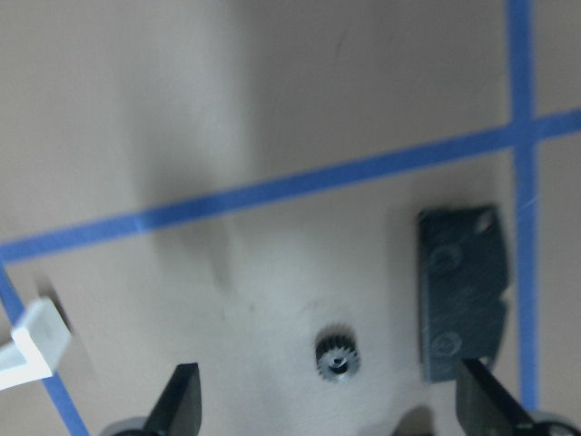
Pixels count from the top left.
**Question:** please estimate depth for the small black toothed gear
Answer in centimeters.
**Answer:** 20.8

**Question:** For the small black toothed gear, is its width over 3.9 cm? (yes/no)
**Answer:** no

